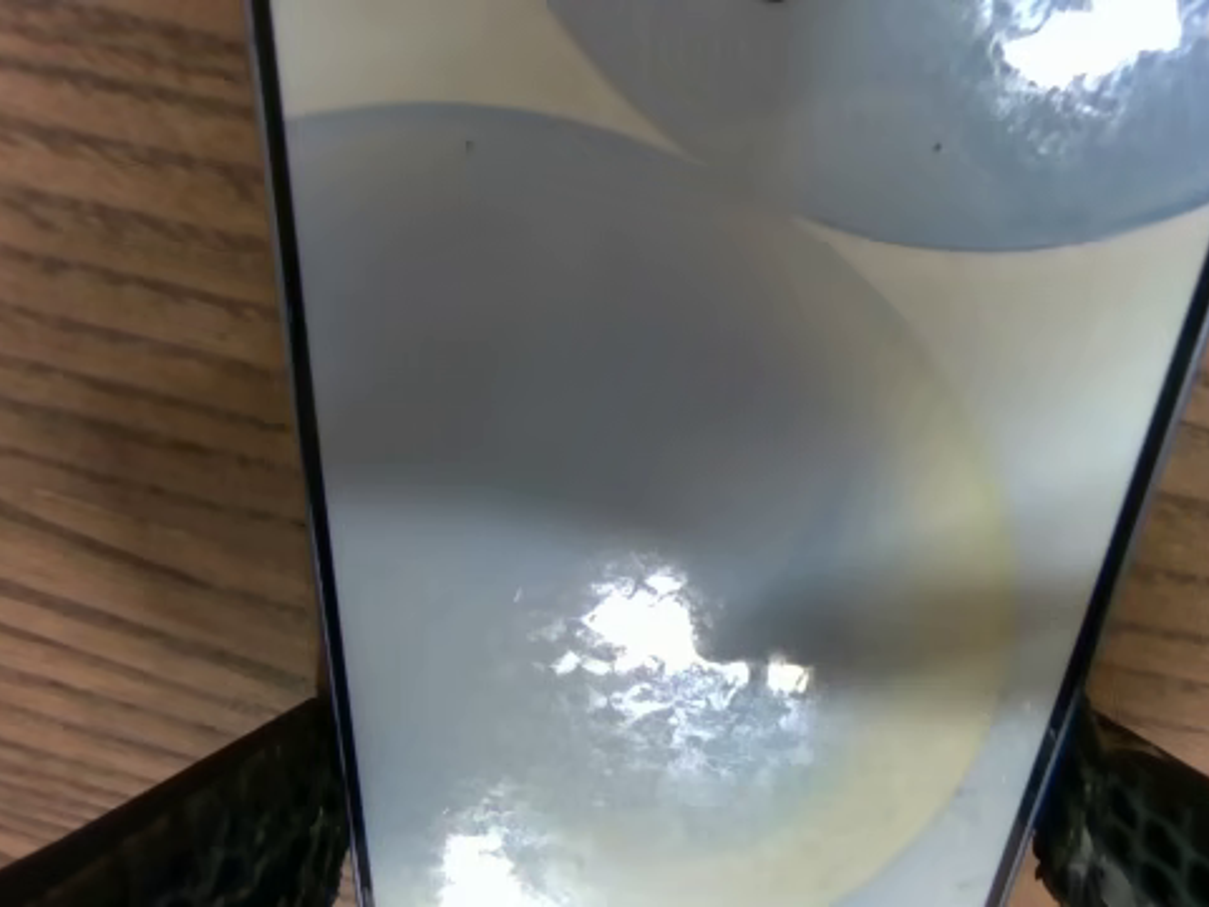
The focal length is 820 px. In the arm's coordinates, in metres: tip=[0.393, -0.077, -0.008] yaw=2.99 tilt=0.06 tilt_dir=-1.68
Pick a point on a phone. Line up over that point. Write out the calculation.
Phone: pixel (754, 265)
Going straight down, the gripper lands at: (701, 744)
Offset right in the image ≈ 0.004 m
Offset up in the image ≈ 0.056 m
Image right, in the arm's axes = (cos(yaw), sin(yaw)) = (cos(2.99), sin(2.99)) = (-0.989, 0.151)
Image up, in the arm's axes = (-sin(yaw), cos(yaw)) = (-0.151, -0.989)
Move = offset right × image right + offset up × image up = 0.004 × (-0.989, 0.151) + 0.056 × (-0.151, -0.989) = (-0.012, -0.055) m
New position = tip + move = (0.393, -0.077) + (-0.012, -0.055) = (0.381, -0.132) m
Length of the move = √((-0.012)² + (-0.055)²) = 0.056 m
Already lined up (within 0.02 m)? 0.056 ≥ 0.02, so no
